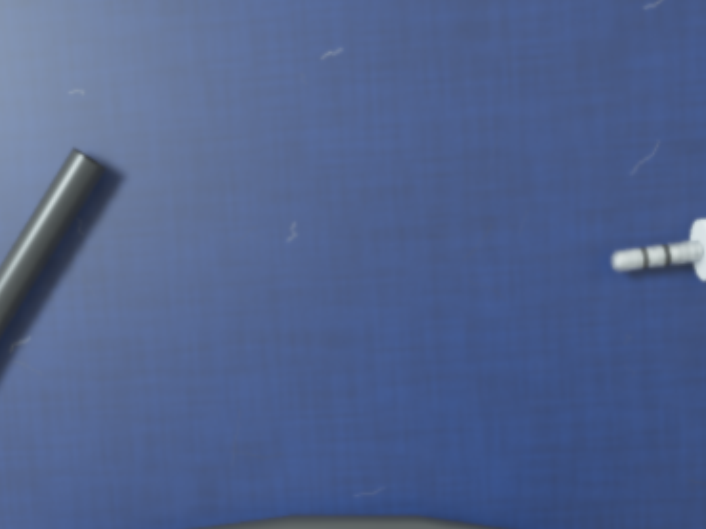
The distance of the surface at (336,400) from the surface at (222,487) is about 2.6 centimeters.
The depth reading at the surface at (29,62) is 16.8 centimeters.
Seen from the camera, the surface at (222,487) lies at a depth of 17.1 centimeters.
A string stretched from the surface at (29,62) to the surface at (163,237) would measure 3.9 centimeters.
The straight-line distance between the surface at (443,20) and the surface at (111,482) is 10.0 centimeters.
